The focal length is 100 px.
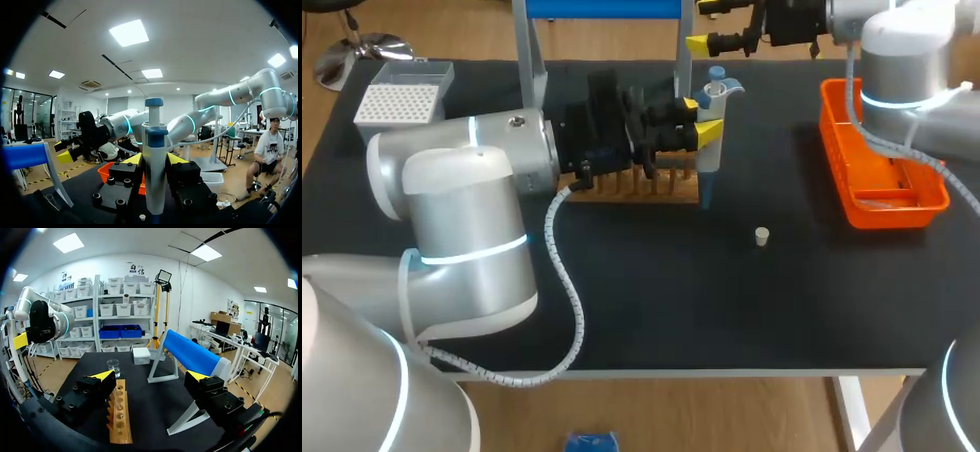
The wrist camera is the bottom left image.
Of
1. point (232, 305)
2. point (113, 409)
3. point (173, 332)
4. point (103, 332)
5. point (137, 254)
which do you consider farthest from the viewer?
point (232, 305)

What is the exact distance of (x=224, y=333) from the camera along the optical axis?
159.8cm

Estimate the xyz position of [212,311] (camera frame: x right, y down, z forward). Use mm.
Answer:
(2181, -913, 2879)

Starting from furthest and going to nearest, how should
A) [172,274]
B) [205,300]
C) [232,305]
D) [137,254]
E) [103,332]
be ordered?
[232,305], [205,300], [172,274], [137,254], [103,332]

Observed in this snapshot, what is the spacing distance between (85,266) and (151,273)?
1.833 metres

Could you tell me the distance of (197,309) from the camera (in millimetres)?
2702

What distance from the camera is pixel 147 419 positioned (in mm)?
255

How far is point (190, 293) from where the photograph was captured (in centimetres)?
251.4

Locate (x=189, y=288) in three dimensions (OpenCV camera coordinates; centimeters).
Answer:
(111.5, -140.9, 246.8)

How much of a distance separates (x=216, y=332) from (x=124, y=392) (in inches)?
82.74

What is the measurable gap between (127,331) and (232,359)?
9.629 ft

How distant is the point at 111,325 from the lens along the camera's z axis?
2263 millimetres

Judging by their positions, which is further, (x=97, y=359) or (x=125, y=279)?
(x=125, y=279)

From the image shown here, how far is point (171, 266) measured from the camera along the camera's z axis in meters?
2.164

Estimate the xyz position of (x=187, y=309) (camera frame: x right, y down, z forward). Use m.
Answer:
(1.066, -0.805, 2.630)

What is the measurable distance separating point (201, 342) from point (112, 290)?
2.658 m

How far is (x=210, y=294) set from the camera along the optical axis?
2690mm

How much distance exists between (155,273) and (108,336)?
6.211 ft

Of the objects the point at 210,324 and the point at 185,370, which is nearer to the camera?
the point at 185,370

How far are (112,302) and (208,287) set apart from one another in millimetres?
3030

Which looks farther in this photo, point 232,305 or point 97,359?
point 232,305

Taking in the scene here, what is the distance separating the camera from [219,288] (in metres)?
2.721

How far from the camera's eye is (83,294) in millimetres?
1513
